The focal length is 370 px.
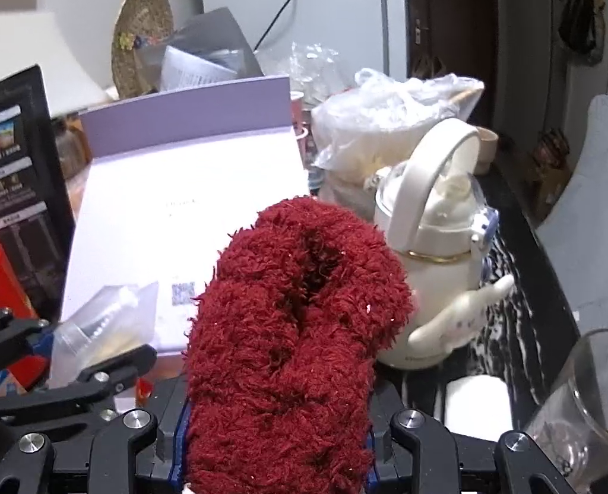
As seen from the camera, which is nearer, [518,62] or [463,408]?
[463,408]

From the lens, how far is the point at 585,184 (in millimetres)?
598

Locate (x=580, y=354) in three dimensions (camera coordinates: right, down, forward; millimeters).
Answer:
(164, 61, 163)

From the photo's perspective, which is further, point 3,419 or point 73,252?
point 73,252

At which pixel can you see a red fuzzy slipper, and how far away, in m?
(294, 351), 0.086 m

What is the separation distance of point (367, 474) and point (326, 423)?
1.5cm

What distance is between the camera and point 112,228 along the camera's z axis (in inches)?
11.70

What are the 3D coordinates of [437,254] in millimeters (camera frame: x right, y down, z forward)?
(86, 5, 225)

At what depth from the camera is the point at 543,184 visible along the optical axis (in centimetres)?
180.4

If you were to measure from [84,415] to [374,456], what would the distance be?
12.5cm

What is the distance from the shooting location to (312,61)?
0.569 meters

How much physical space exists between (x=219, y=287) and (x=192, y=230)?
0.213 metres

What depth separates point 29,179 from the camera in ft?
0.917

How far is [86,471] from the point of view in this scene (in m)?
0.057

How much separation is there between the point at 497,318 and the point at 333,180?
8.70 inches

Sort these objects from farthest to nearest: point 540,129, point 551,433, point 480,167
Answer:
point 540,129, point 480,167, point 551,433

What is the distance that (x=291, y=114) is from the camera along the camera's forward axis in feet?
1.184

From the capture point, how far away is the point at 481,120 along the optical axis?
322.4 cm
